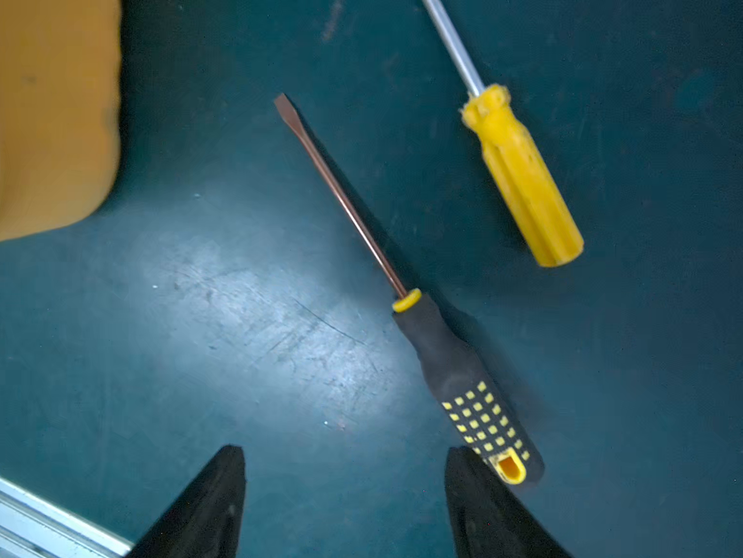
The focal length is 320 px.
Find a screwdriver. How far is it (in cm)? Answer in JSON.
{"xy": [461, 383], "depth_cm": 13.9}
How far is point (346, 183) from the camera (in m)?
0.147
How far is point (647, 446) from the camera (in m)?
0.160
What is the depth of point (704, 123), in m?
0.128
